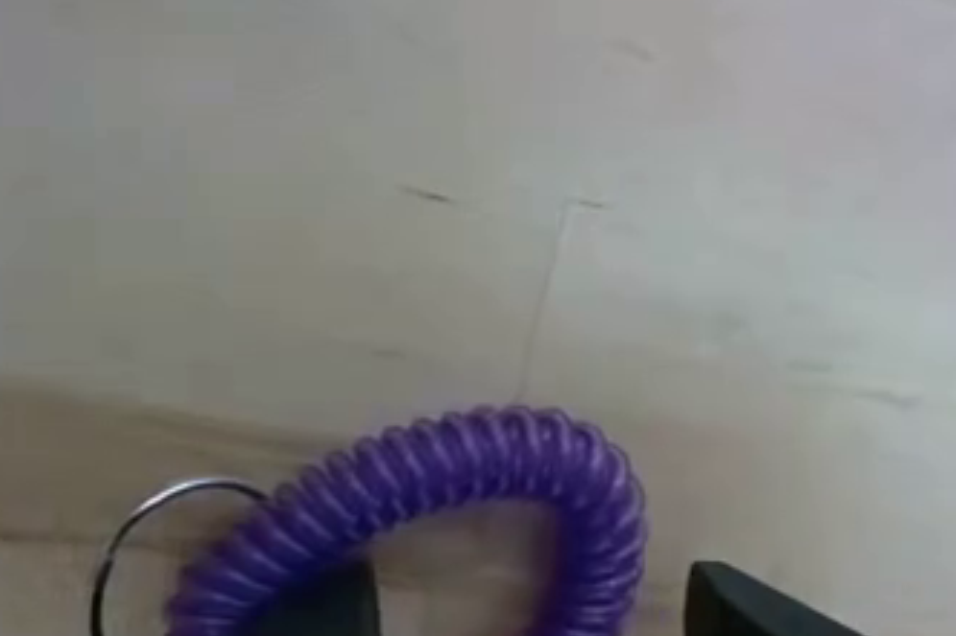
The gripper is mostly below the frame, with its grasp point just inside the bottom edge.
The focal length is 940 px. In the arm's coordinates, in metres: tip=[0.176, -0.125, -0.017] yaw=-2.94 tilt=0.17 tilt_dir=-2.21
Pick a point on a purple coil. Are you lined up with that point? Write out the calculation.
Purple coil: at (465, 591)
Spot straight below the gripper: (549, 614)
Gap right in the picture ~ -0.010 m
Gap up in the picture ~ 0.005 m
Picture right, in the arm's axes = (cos(yaw), sin(yaw)) = (cos(-2.94), sin(-2.94)) = (-0.980, -0.200)
Picture up, in the arm's axes = (-sin(yaw), cos(yaw)) = (0.200, -0.980)
Move = gap right * picture right + gap up * picture up = -0.010 * (-0.980, -0.200) + 0.005 * (0.200, -0.980) = (0.011, -0.003) m
Target = tip + move = (0.176, -0.125) + (0.011, -0.003) = (0.187, -0.128) m
Distance to move = sqrt(0.011**2 + (-0.003)**2) = 0.011 m
Lined up (within 0.02 m)? 0.011 < 0.02, so yes
